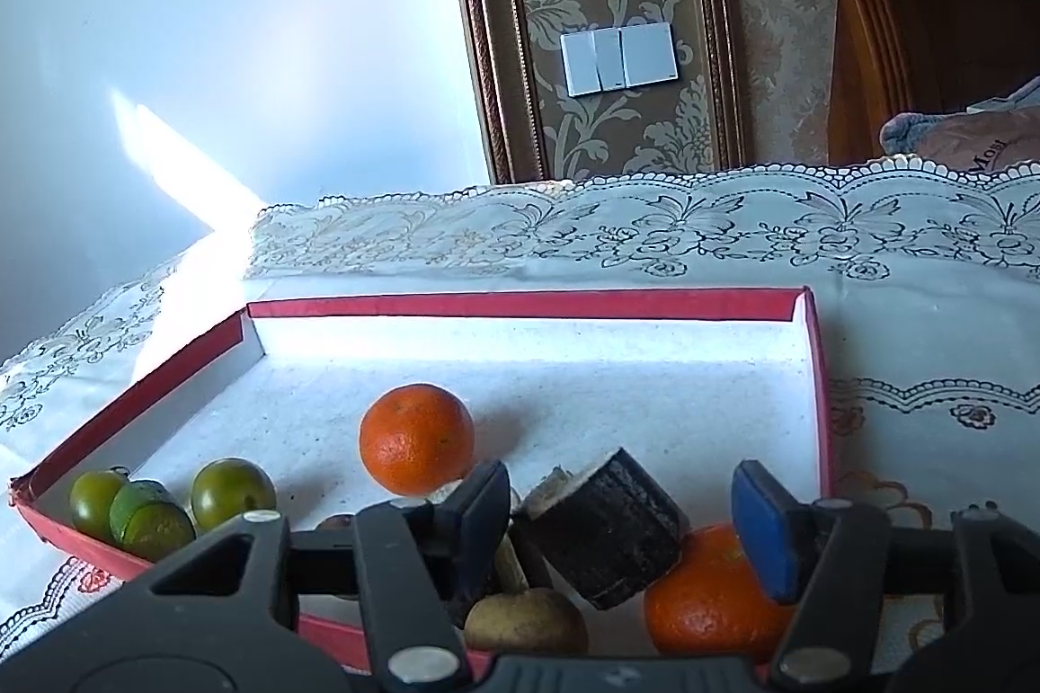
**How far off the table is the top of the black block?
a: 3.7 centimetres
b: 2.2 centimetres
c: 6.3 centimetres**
c

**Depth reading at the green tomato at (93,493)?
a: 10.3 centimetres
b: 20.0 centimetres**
b

